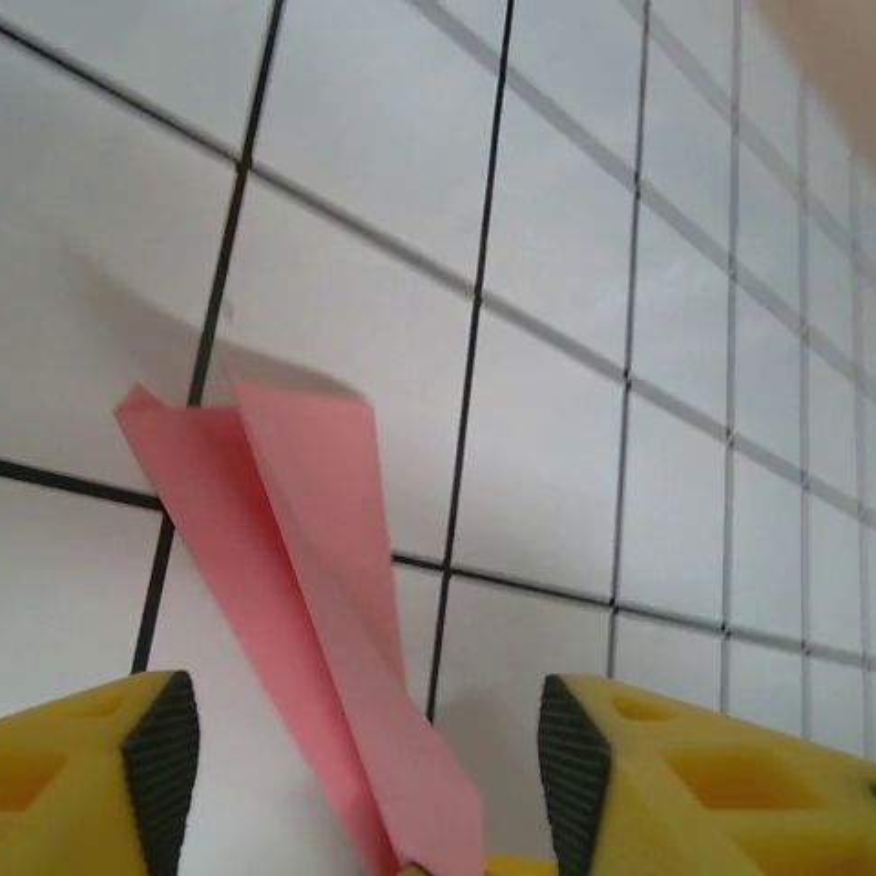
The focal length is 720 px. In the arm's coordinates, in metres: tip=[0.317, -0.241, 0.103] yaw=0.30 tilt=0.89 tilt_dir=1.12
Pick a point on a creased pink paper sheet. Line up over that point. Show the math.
Creased pink paper sheet: pixel (265, 482)
Spot straight below the gripper: (94, 634)
Offset right in the picture: about 0.043 m
Offset up in the picture: about 0.038 m
Picture right, in the arm's axes = (cos(yaw), sin(yaw)) = (cos(0.30), sin(0.30)) = (0.955, 0.296)
Picture up, in the arm's axes = (-sin(yaw), cos(yaw)) = (-0.296, 0.955)
Move = offset right * picture right + offset up * picture up = 0.043 * (0.955, 0.296) + 0.038 * (-0.296, 0.955) = (0.030, 0.049) m
Goal = tip + move = (0.317, -0.241) + (0.030, 0.049) = (0.347, -0.192) m
Length of the move = sqrt(0.030^2 + 0.049^2) = 0.057 m
Already lined up (within 0.02 m)? 0.057 >= 0.02, so no
